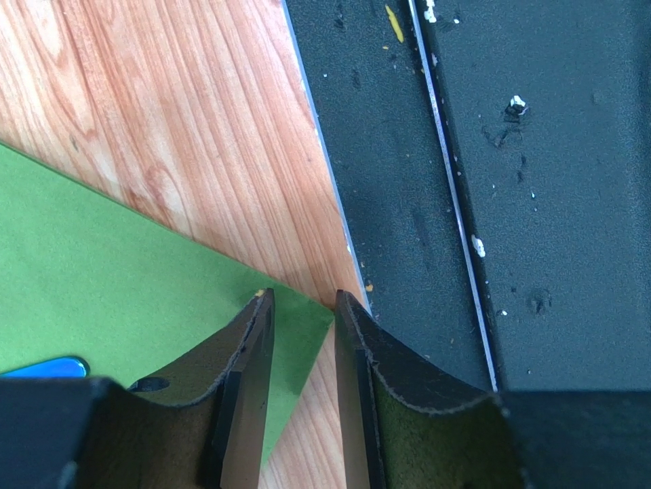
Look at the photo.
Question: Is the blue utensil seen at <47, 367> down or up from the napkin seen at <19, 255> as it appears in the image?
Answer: down

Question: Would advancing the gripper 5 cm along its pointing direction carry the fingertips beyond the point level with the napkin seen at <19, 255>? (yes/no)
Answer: yes

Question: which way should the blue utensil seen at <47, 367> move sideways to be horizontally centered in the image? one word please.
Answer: right

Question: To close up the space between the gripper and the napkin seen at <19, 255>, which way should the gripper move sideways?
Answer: left

